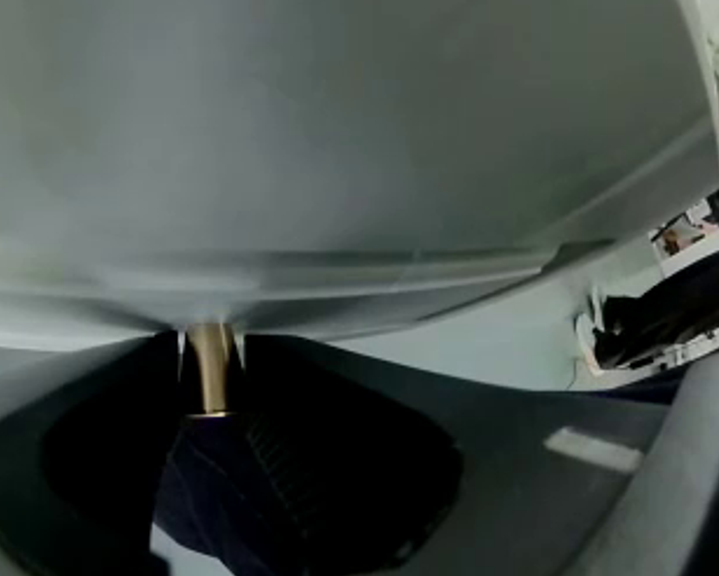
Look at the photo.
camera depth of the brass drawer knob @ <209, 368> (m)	0.10
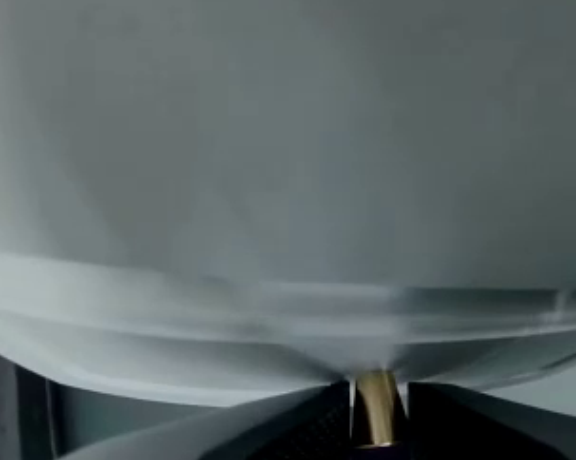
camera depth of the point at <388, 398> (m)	0.09
